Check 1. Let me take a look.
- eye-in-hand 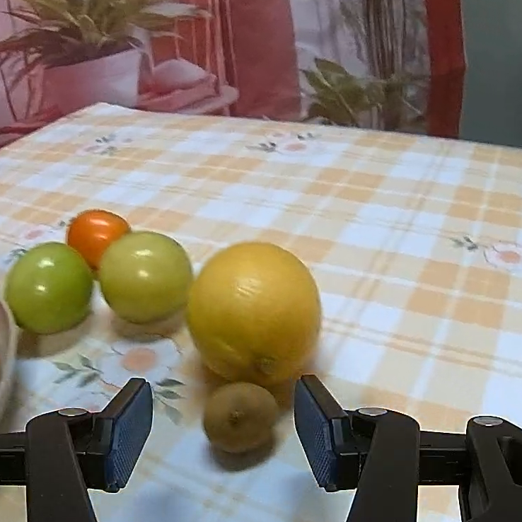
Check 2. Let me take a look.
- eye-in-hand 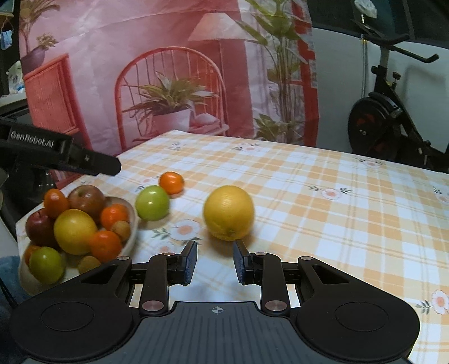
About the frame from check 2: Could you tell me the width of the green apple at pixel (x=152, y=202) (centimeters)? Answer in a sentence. I'd say 5cm.
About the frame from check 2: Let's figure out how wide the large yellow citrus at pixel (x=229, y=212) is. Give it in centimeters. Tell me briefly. About 5cm.
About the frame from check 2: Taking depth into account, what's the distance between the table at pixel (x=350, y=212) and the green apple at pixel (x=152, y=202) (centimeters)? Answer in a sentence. It comes to 25cm.
